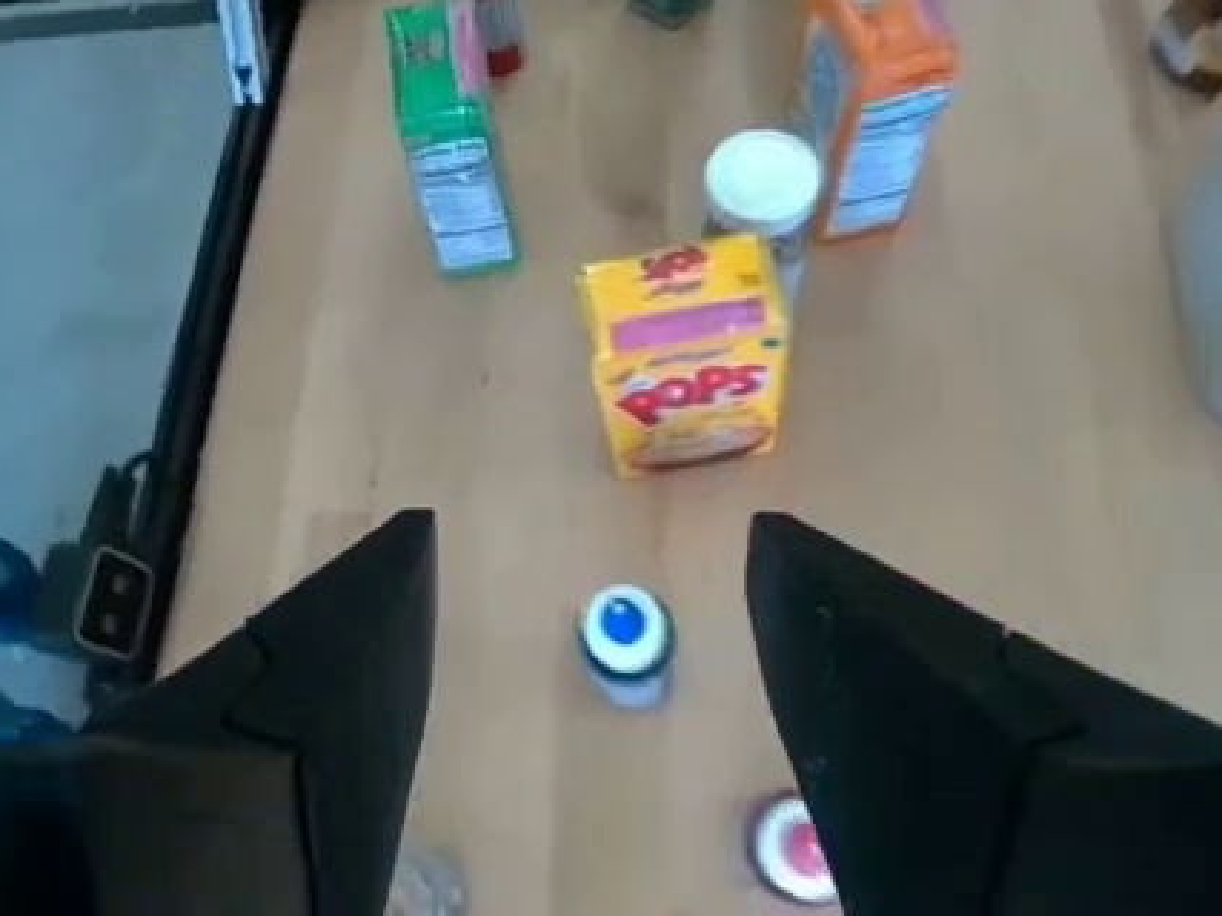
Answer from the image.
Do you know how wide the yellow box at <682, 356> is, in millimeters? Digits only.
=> 71
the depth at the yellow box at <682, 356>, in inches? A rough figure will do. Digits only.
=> 13
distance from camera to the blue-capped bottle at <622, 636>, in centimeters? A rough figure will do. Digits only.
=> 31
